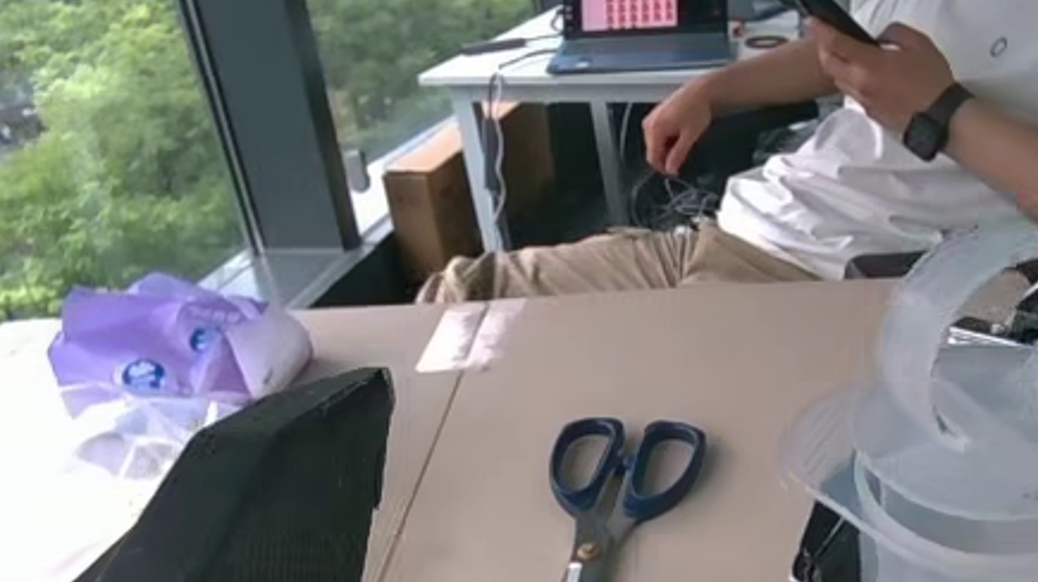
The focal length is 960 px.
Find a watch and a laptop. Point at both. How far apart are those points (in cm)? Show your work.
Watch: pixel (929, 127), depth: about 85.2 cm
Laptop: pixel (643, 3), depth: about 147.9 cm
Gap across the image: about 42.2 cm
Depth gap = 147.9 - 85.2 = 62.7 cm
Total distance = sqrt(gap across the image^2 + depth gap^2) = sqrt(42.2^2 + 62.7^2) = 75.6 cm
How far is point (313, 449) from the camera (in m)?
0.082
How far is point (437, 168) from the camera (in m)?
1.542
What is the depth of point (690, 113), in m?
0.993
